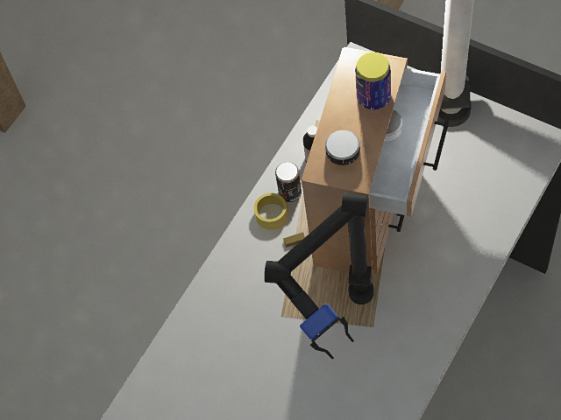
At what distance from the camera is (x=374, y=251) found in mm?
3301

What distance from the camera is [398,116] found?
317.7 centimetres

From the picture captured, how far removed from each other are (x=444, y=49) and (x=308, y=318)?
87.6 cm

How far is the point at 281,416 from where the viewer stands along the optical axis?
3.255 m

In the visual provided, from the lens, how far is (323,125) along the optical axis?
311.9 centimetres

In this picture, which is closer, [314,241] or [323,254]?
[314,241]

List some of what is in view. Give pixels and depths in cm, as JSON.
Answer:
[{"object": "jar", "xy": [372, 80], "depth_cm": 301.7}]

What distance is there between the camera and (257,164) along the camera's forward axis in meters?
4.696

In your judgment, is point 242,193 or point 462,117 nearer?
point 462,117

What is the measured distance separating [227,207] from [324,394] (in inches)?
57.61

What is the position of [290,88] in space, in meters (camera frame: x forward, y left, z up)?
(4.849, -0.039, 0.471)

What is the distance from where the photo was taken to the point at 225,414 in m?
3.271

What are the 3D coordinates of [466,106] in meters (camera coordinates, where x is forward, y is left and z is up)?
(3.568, -0.532, 0.297)

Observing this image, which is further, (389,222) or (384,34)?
(384,34)

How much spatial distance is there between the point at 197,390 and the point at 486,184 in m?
0.999

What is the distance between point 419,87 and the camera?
325.6cm

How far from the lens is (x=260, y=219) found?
348.8 centimetres

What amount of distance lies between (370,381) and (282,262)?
52.7 centimetres
